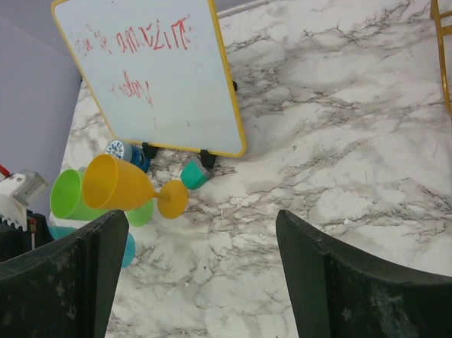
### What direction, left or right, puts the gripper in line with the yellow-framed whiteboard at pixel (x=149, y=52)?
left

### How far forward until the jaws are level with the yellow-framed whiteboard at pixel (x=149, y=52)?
35.7 centimeters

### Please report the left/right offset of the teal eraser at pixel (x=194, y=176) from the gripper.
2.2 centimeters left

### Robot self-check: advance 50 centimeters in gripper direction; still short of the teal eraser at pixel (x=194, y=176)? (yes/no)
no

